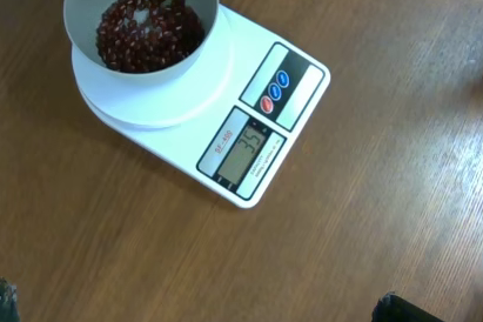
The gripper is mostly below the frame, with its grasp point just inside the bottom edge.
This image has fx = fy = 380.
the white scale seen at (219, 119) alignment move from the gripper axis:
0.7 inches to the right, 1.2 inches down
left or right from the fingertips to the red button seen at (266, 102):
right
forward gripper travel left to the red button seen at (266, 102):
10.5 inches
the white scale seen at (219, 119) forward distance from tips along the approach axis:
10.1 inches
